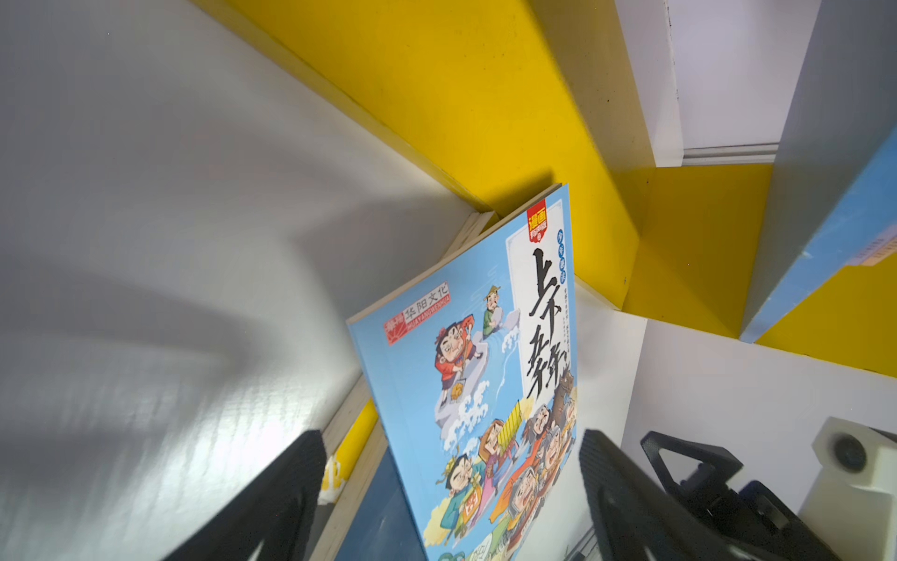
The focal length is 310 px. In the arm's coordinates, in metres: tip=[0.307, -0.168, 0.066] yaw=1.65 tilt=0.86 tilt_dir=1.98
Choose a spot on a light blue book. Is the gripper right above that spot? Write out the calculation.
Light blue book: pixel (465, 345)
Where the gripper would land: (382, 399)
Offset right in the picture ≈ 0.047 m
Offset up in the picture ≈ 0.005 m
Picture right, in the arm's axes = (cos(yaw), sin(yaw)) = (cos(1.65), sin(1.65)) = (-0.079, 0.997)
Picture up, in the arm's axes = (-sin(yaw), cos(yaw)) = (-0.997, -0.079)
Move = offset right · picture right + offset up · picture up = 0.047 · (-0.079, 0.997) + 0.005 · (-0.997, -0.079) = (-0.009, 0.046) m
Goal = tip + move = (0.307, -0.168) + (-0.009, 0.046) = (0.298, -0.122) m
Length of the move = √((-0.009)² + 0.046²) = 0.047 m
Lined up (within 0.02 m)? 0.047 ≥ 0.02, so no
